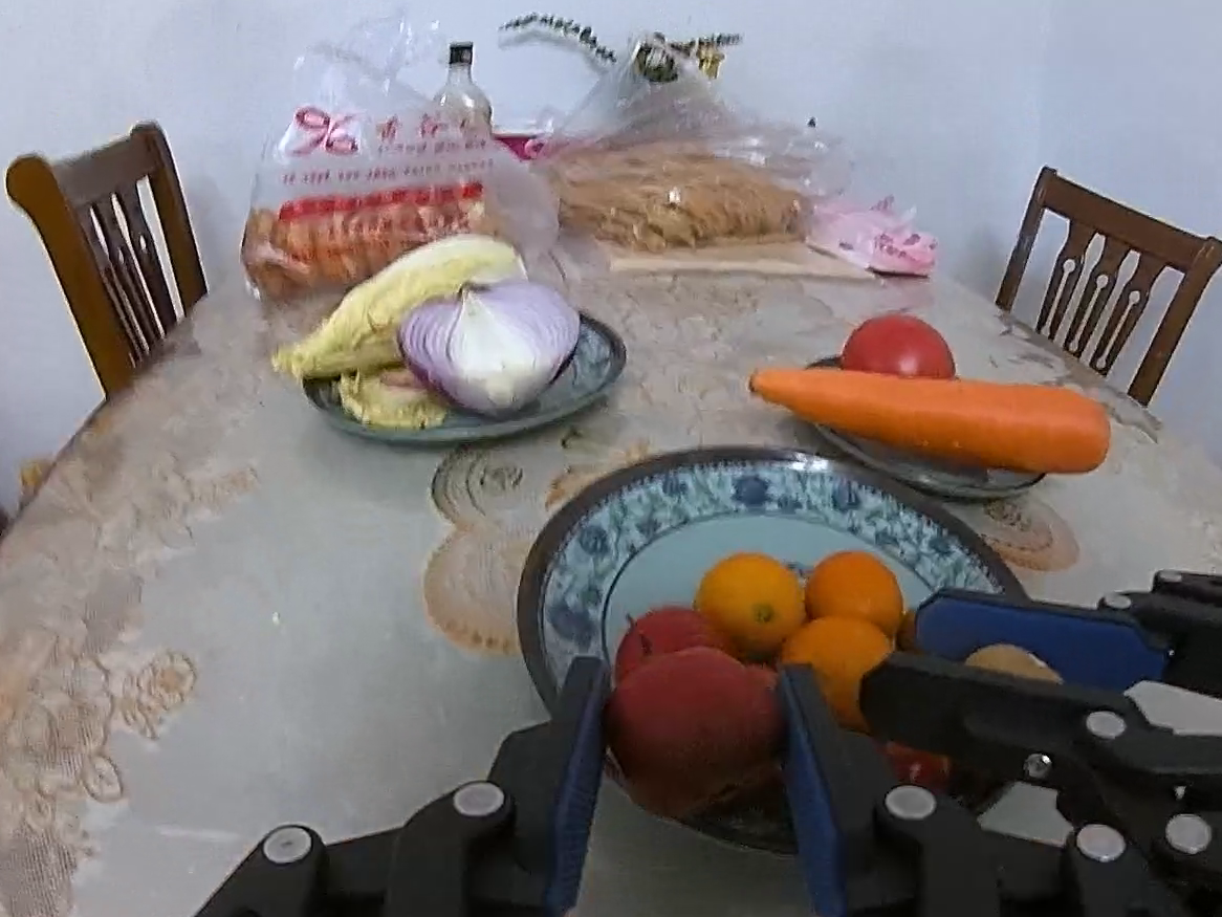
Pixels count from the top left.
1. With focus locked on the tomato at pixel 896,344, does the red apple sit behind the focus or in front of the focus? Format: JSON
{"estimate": "in front of the focus"}
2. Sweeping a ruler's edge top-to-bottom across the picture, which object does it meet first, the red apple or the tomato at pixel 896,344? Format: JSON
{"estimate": "the tomato"}
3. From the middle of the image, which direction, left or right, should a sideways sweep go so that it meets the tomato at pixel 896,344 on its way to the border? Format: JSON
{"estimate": "right"}
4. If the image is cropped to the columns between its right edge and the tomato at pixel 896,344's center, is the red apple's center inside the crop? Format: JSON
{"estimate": "no"}
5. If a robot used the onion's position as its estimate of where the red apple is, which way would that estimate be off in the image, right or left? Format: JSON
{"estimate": "left"}
